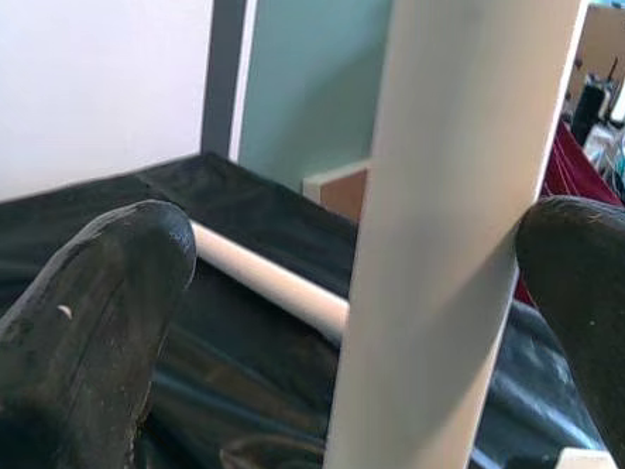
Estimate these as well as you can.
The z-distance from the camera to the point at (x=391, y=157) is 9.7 cm.
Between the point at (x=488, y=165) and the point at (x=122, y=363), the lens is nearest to the point at (x=122, y=363).
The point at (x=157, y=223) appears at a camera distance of 8.8 cm.
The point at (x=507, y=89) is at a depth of 8.7 cm.
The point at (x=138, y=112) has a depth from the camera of 84.4 cm.
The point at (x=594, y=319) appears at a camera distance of 7.8 cm.
